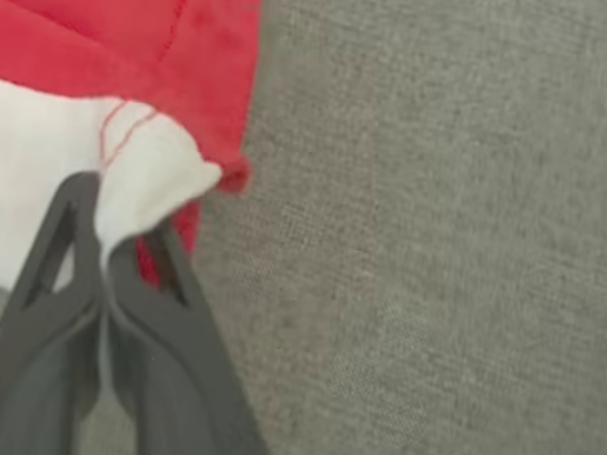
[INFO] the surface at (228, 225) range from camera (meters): 0.181
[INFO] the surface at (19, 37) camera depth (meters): 0.152
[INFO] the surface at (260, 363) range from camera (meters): 0.177
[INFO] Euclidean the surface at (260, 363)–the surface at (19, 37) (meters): 0.091
